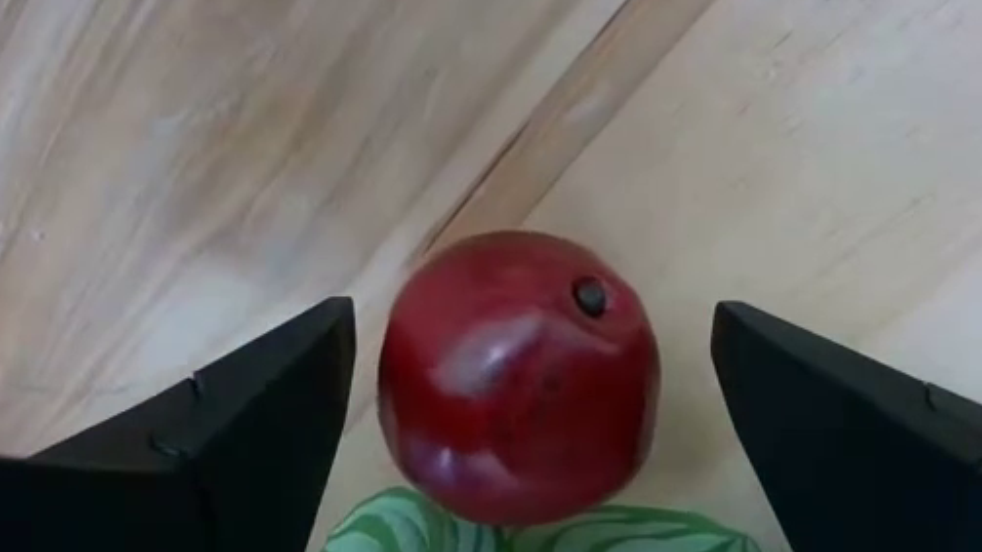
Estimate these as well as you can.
| the red fruit at (516, 377) lateral displacement (cm; use signs: + is right) | -0.4 |
